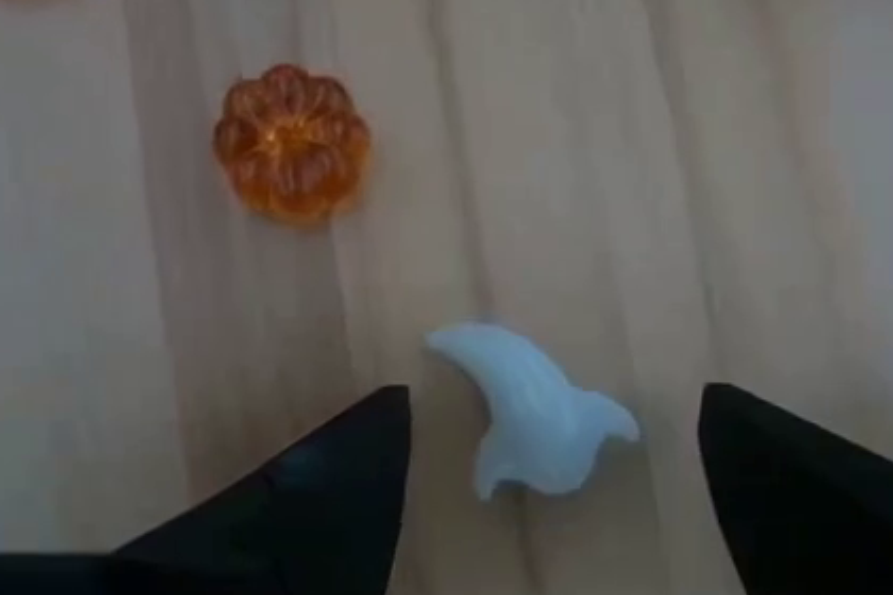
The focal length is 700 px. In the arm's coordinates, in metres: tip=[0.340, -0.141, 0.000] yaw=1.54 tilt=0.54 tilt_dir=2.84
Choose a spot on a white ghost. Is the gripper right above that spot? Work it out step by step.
White ghost: at (530, 423)
Going straight down, the gripper lands at: (550, 413)
Offset right in the image ≈ -0.003 m
Offset up in the image ≈ -0.001 m
Image right, in the arm's axes = (cos(yaw), sin(yaw)) = (cos(1.54), sin(1.54)) = (0.031, 1.000)
Image up, in the arm's axes = (-sin(yaw), cos(yaw)) = (-1.000, 0.031)
Move = offset right × image right + offset up × image up = -0.003 × (0.031, 1.000) + (-0.001) × (-1.000, 0.031) = (0.001, -0.003) m
Target = tip + move = (0.340, -0.141) + (0.001, -0.003) = (0.341, -0.144) m
Distance to move = √(0.001² + (-0.003)²) = 0.003 m
Lined up (within 0.02 m)? 0.003 < 0.02, so yes
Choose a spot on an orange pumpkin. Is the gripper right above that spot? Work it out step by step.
Orange pumpkin: at (290, 137)
Going straight down, the gripper lands at: (550, 413)
Offset right in the image ≈ -0.042 m
Offset up in the image ≈ 0.042 m
Image right, in the arm's axes = (cos(yaw), sin(yaw)) = (cos(1.54), sin(1.54)) = (0.031, 1.000)
Image up, in the arm's axes = (-sin(yaw), cos(yaw)) = (-1.000, 0.031)
Move = offset right × image right + offset up × image up = -0.042 × (0.031, 1.000) + 0.042 × (-1.000, 0.031) = (-0.043, -0.041) m
Target = tip + move = (0.340, -0.141) + (-0.043, -0.041) = (0.297, -0.182) m
Distance to move = √((-0.043)² + (-0.041)²) = 0.059 m
Lined up (within 0.02 m)? 0.059 ≥ 0.02, so no
